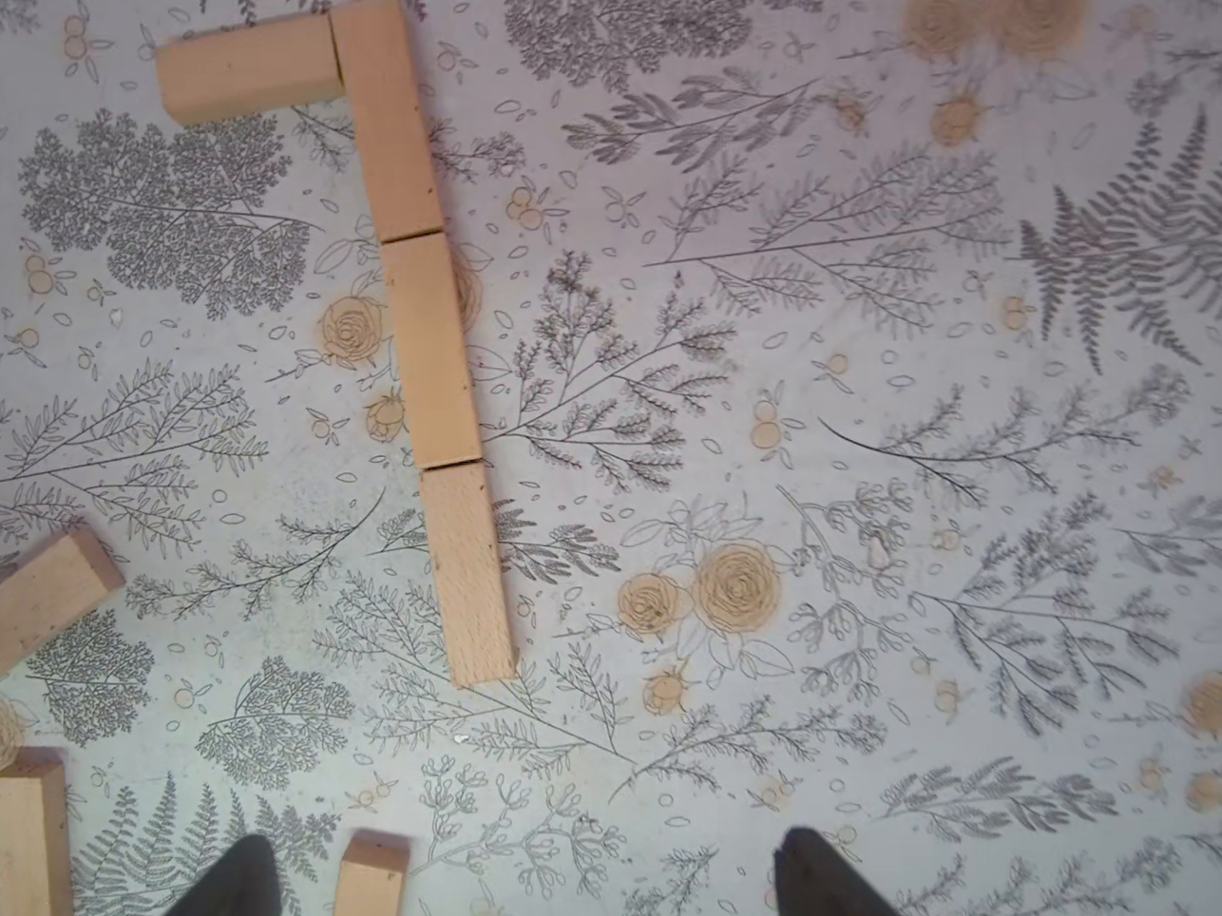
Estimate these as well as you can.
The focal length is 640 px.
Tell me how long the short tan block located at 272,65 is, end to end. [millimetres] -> 75 mm
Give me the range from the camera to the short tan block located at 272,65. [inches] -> 10.5 in
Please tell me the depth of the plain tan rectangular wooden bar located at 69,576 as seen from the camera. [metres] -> 0.286 m
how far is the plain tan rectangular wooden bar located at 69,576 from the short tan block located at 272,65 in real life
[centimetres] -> 22.4 cm
